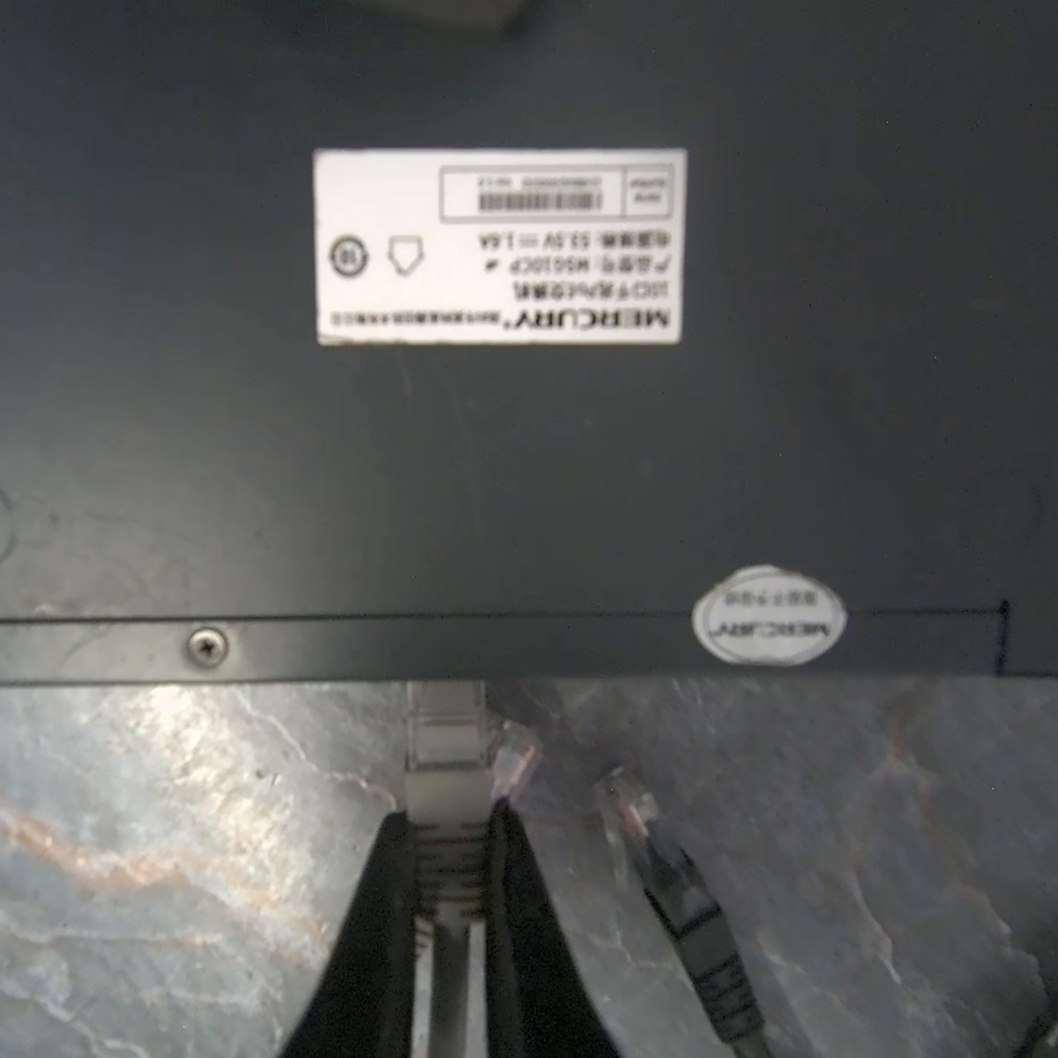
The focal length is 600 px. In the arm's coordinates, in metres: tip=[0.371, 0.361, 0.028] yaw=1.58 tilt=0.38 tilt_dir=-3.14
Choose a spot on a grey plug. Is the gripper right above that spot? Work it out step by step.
Grey plug: at (443, 761)
Where the gripper would land: (435, 849)
Error right in the picture ≈ 0.001 m
Error up in the picture ≈ 0.016 m
Picture right, in the arm's axes = (cos(yaw), sin(yaw)) = (cos(1.58), sin(1.58)) = (-0.009, 1.000)
Picture up, in the arm's axes = (-sin(yaw), cos(yaw)) = (-1.000, -0.009)
Move = error right · picture right + error up · picture up = 0.001 · (-0.009, 1.000) + 0.016 · (-1.000, -0.009) = (-0.016, 0.001) m
Goal = tip + move = (0.371, 0.361) + (-0.016, 0.001) = (0.355, 0.362) m
Length of the move = √((-0.016)² + 0.001²) = 0.016 m
Lined up (within 0.02 m)? 0.016 < 0.02, so yes
